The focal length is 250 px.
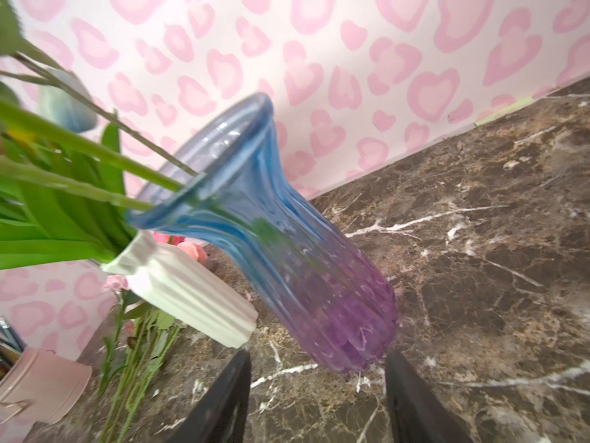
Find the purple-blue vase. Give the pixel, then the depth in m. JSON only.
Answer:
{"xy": [309, 277], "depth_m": 0.169}

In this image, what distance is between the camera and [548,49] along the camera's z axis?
1.000ft

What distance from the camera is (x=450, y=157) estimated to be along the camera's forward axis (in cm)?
33.8

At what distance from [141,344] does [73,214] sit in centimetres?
34.4

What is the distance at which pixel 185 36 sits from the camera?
1.240ft

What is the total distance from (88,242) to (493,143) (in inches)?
18.45

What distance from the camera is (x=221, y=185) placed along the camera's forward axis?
0.384 feet

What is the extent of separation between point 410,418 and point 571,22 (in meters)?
0.481

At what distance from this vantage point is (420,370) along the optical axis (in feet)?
0.668

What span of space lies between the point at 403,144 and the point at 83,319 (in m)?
0.878

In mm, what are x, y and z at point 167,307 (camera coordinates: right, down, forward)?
(-136, 87, 280)

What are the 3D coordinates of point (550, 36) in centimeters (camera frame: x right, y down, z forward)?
(33.6, -22.6, 29.6)

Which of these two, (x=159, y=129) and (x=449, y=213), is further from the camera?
(x=159, y=129)

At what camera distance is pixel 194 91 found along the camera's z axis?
0.427m

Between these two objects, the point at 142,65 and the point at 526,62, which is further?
the point at 142,65

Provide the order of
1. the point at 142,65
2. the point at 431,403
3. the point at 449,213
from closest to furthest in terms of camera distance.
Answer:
1. the point at 431,403
2. the point at 449,213
3. the point at 142,65

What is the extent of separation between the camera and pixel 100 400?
1.488ft

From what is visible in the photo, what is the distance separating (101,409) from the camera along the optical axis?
436 millimetres
